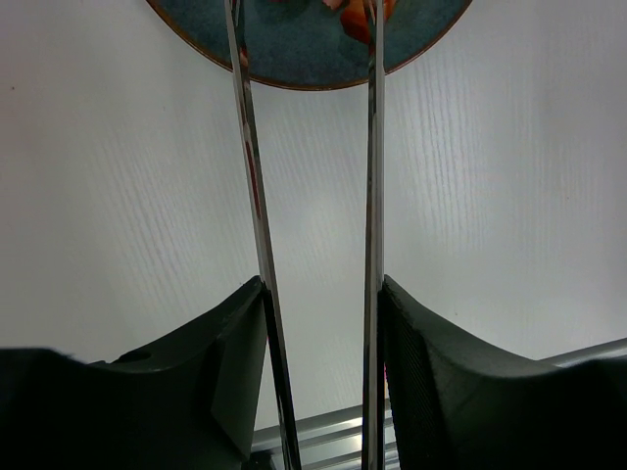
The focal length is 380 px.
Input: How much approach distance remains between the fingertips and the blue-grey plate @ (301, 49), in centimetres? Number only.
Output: 14.0
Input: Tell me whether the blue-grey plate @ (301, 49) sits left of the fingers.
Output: yes
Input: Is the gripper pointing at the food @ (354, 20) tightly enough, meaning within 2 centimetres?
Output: no
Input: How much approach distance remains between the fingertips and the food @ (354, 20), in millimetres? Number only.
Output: 139
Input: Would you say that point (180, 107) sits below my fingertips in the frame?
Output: no
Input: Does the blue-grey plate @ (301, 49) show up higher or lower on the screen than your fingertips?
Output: higher
